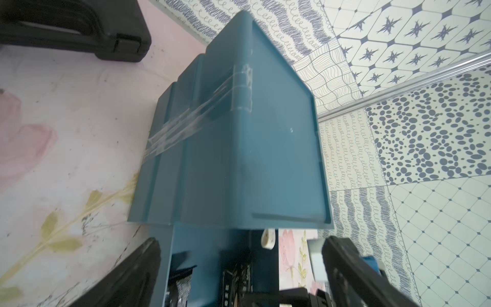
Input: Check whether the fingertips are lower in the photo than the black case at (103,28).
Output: yes
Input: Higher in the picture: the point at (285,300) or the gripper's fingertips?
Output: the gripper's fingertips
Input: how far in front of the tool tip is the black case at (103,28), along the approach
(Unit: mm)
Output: approximately 213 mm
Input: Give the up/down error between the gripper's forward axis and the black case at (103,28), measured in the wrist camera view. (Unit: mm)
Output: 120 mm up
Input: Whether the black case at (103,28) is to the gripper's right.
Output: no
